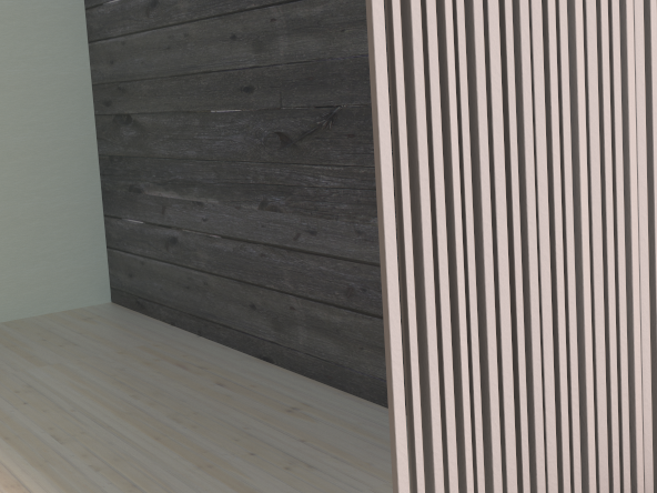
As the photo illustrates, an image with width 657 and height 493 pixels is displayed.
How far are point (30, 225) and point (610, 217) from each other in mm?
3556

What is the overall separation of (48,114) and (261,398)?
6.83 feet

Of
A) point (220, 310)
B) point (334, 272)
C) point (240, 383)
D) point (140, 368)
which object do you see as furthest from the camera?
point (220, 310)

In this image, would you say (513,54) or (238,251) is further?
(238,251)

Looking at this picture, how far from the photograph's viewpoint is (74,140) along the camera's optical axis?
470cm

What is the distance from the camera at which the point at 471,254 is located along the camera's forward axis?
1.43 m

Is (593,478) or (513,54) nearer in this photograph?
(513,54)

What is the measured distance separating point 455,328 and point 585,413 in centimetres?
32

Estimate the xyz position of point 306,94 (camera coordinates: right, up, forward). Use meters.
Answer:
(-0.07, 0.50, 3.20)

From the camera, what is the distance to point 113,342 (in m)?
4.10

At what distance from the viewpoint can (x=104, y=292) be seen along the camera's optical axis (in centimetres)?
487

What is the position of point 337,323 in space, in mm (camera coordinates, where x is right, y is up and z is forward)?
(30, -253, 3246)

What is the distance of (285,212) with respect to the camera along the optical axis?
3417 mm

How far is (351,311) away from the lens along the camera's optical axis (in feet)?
10.4

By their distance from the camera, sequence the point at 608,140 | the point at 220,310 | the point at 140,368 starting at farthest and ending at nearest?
1. the point at 220,310
2. the point at 140,368
3. the point at 608,140

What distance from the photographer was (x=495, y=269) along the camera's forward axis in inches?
58.7

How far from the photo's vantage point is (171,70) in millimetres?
3990

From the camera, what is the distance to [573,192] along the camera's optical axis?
5.17 feet

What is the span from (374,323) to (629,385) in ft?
4.71

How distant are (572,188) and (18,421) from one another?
223 cm

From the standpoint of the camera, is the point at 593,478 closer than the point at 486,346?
No

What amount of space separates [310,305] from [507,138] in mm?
1965

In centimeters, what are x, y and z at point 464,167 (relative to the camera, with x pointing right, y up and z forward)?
(19, 11, 141)
